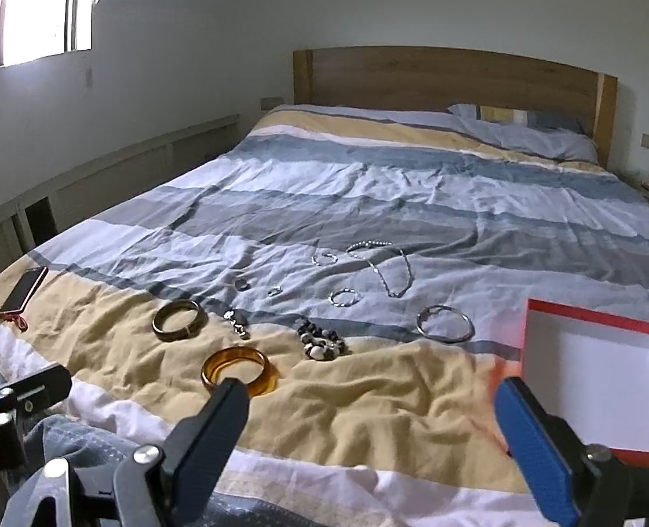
[request] Tell me the distance between the camera and the wooden headboard at (453, 73).
a. 6011 millimetres
b. 3111 millimetres
c. 11614 millimetres
d. 1610 millimetres
[reply] d
[request] In this image, is the spot at (423, 143) over 600 millimetres away from the camera?
a. Yes
b. No
[reply] a
[request] Looking at this photo, what's the depth of the spot at (254, 106)?
a. 893 millimetres
b. 2159 millimetres
c. 1388 millimetres
[reply] b
[request] is the spot at (451, 362) behind the spot at (557, 169) depth-wise
a. No
b. Yes
[reply] a
[request] Where along the depth axis is the spot at (483, 220), counting from the camera?
a. 1027 millimetres
b. 677 millimetres
[reply] b
[request] What depth does the camera see the spot at (292, 329) at?
a. 223 millimetres
b. 418 millimetres
[reply] b
[request] depth from camera for the spot at (142, 247)
a. 2135 millimetres
b. 626 millimetres
c. 3943 millimetres
d. 1156 millimetres
[reply] b
[request] How much distance lies between the spot at (451, 362) and the wooden headboard at (453, 73), point to point?
a. 1777 millimetres
b. 1209 millimetres
[reply] a
